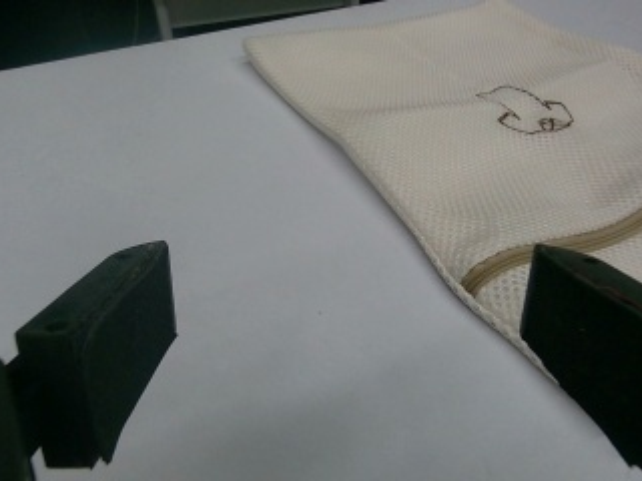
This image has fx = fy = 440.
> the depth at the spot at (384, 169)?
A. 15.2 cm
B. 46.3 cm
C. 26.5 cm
C
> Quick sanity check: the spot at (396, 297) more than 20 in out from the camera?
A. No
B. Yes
A
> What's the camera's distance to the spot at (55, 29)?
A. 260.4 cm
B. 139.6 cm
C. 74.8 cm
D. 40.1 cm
B
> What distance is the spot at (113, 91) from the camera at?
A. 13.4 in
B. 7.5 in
A
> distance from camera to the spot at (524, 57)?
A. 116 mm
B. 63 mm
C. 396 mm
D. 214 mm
C
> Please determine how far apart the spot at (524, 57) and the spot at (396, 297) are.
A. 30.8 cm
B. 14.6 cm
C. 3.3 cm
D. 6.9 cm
A
